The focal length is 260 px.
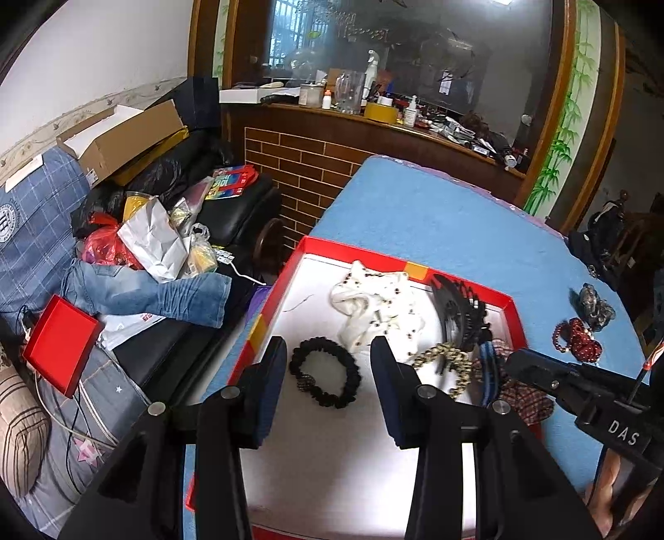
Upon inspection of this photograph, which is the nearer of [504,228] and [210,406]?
[210,406]

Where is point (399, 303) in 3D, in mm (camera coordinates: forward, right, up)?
(217, 61, -22)

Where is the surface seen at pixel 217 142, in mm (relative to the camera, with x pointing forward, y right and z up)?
(899, -475, 575)

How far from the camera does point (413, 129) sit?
0.672m

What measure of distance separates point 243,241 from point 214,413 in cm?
84.5

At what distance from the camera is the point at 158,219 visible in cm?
56.9

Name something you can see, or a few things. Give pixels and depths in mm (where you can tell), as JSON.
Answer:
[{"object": "dark trinket", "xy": [596, 301]}, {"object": "black scrunchie", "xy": [326, 376], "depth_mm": 187}, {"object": "white dotted scrunchie", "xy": [376, 310], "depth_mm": 206}, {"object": "blue table", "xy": [436, 216], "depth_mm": 428}, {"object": "brick counter", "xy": [332, 158], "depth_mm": 820}, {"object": "cluttered black sofa", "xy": [166, 233], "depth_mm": 592}]

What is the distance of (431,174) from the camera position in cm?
58.7

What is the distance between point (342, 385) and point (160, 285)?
599 mm

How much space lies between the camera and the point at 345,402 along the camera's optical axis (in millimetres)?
169

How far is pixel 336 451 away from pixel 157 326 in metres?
0.604

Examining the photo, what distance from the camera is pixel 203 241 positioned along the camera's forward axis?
2.424ft

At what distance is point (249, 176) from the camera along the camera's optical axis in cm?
82.2

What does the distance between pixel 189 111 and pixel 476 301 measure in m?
1.162

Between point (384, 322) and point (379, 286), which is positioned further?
point (379, 286)

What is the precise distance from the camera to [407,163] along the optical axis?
0.617m

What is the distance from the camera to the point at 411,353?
186 millimetres

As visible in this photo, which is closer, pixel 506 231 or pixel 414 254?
pixel 414 254
